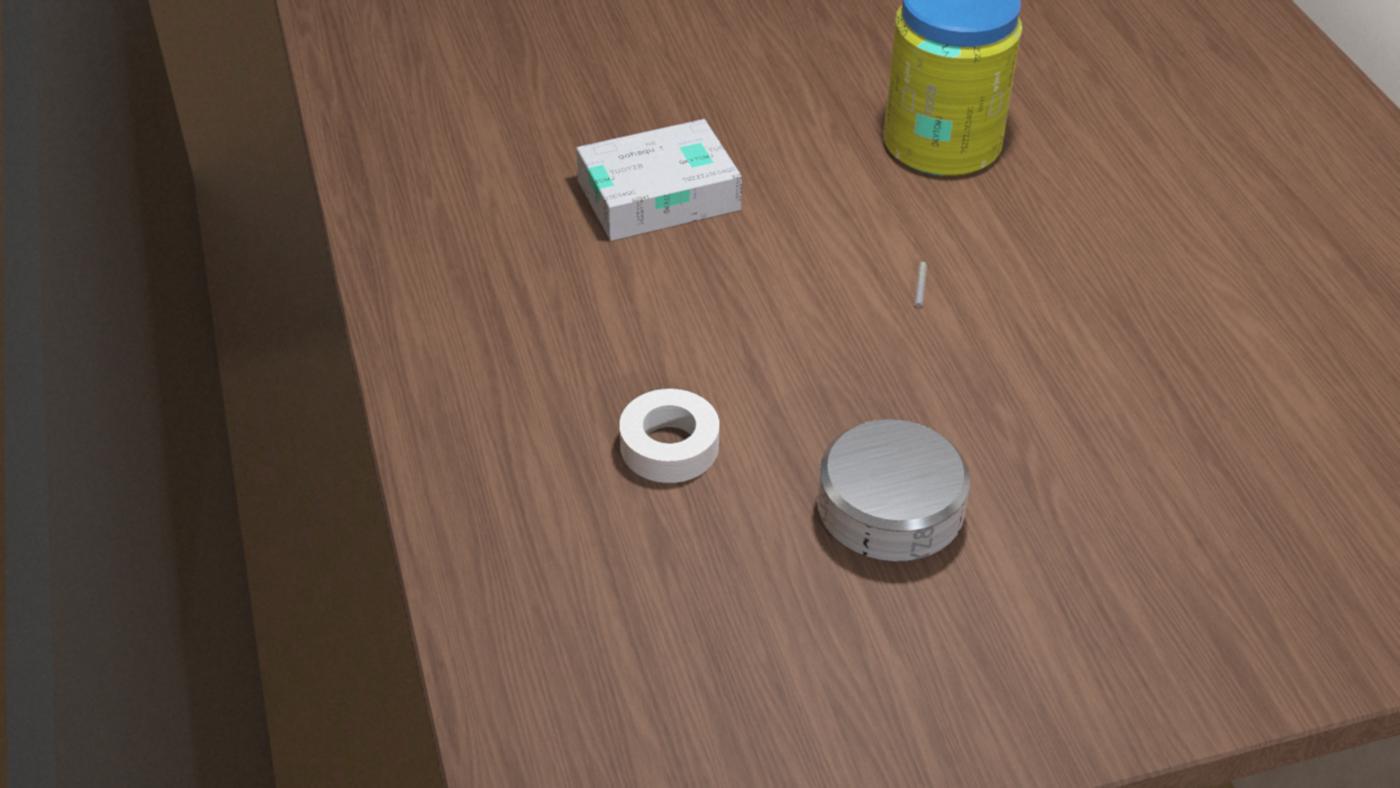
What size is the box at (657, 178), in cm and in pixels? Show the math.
Actual size ≈ 10.2 cm
Opposite edges: (587, 195), (731, 161)
Apparent size = √((731 − 587)² + (195 − 161)²) = 148 px
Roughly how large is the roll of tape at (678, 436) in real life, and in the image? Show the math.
Actual size ≈ 5.8 cm
Opposite edges: (620, 436), (718, 436)
Apparent size = 718 − 620 = 98 px
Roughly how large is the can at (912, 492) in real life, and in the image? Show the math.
Actual size ≈ 8.3 cm
Opposite edges: (819, 483), (967, 498)
Apparent size = √((967 − 819)² + (498 − 483)²) = 149 px
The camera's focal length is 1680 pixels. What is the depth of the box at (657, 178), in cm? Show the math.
Distance = focal length × actual size / apparent size = 1680 × 10.2 / 148 = 115.8 cm
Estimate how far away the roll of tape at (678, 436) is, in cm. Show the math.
Distance = focal length × actual size / apparent size = 1680 × 5.8 / 98 = 99.4 cm
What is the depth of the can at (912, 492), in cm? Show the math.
Distance = focal length × actual size / apparent size = 1680 × 8.3 / 149 = 93.6 cm
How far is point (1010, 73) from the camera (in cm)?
115.2
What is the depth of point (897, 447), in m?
0.963
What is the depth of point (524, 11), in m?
1.343
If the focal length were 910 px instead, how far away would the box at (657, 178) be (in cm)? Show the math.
Distance = focal length × actual size / apparent size = 910 × 10.2 / 148 = 62.7 cm
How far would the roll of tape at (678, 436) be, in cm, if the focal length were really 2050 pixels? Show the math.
Distance = focal length × actual size / apparent size = 2050 × 5.8 / 98 = 121.3 cm
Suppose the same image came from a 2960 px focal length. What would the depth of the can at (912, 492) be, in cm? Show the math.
Distance = focal length × actual size / apparent size = 2960 × 8.3 / 149 = 164.9 cm
